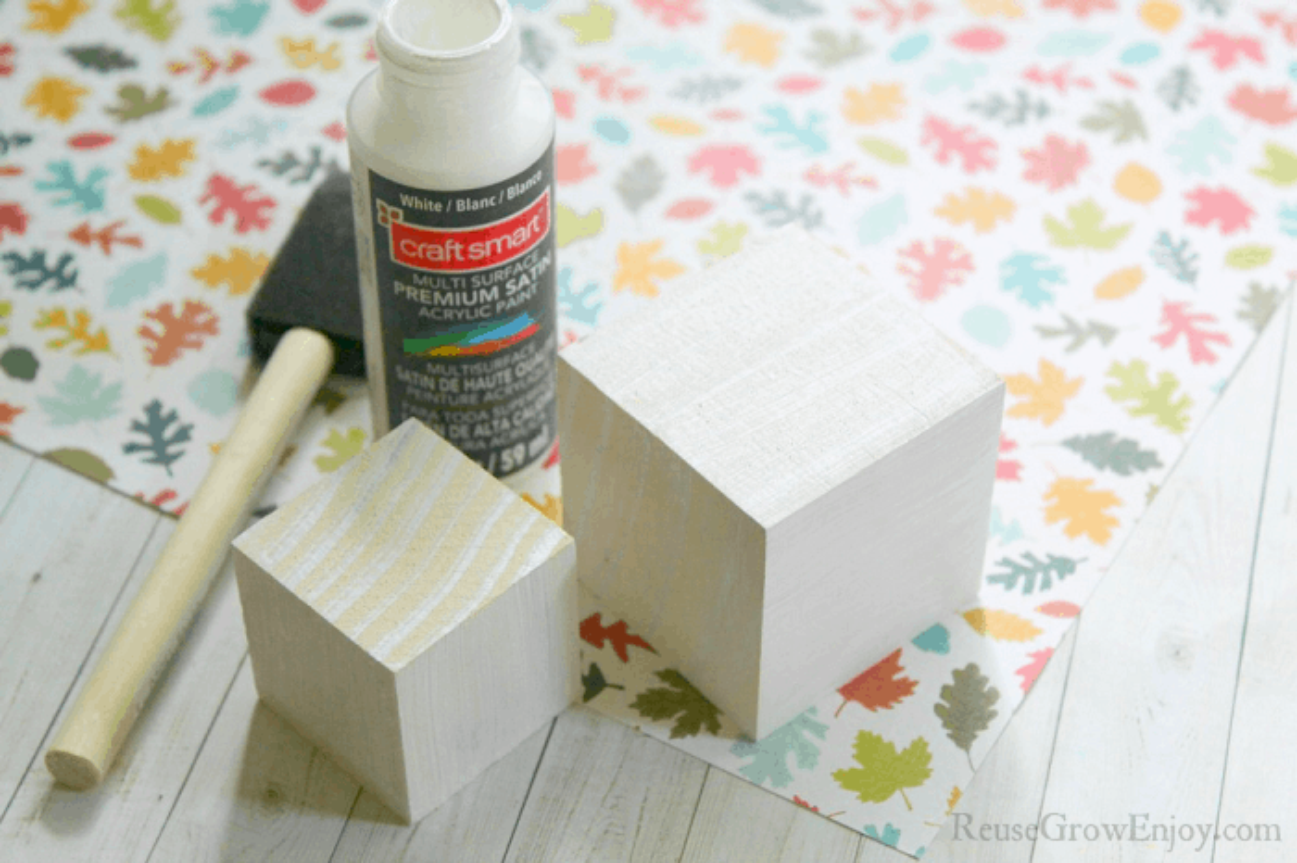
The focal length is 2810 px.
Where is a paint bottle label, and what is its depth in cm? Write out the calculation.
Position in the image: (469, 313)
Opposite edges: (454, 191), (491, 473)
Apparent size = √((491 - 454)² + (473 - 191)²) = 284 px
Actual size ≈ 4.9 cm
Distance = focal length · actual size / apparent size = 2810 · 4.9 / 284 = 48.5 cm
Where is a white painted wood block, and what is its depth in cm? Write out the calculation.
Position in the image: (779, 473)
Opposite edges: (764, 243), (790, 717)
Apparent size = √((790 - 764)² + (717 - 243)²) = 475 px
Actual size ≈ 7.8 cm
Distance = focal length · actual size / apparent size = 2810 · 7.8 / 475 = 46.1 cm
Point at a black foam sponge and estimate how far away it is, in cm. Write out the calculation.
Position in the image: (315, 280)
Opposite edges: (332, 171), (334, 371)
Apparent size = √((334 - 332)² + (371 - 171)²) = 200 px
Actual size ≈ 3.8 cm
Distance = focal length · actual size / apparent size = 2810 · 3.8 / 200 = 53.4 cm
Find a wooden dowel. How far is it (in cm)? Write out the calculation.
Position in the image: (189, 562)
Opposite edges: (63, 784), (315, 332)
Apparent size = √((315 - 63)² + (784 - 332)²) = 518 px
Actual size ≈ 8.9 cm
Distance = focal length · actual size / apparent size = 2810 · 8.9 / 518 = 48.3 cm
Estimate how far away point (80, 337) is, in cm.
53.7
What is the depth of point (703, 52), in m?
0.603
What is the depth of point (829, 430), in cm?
45.2
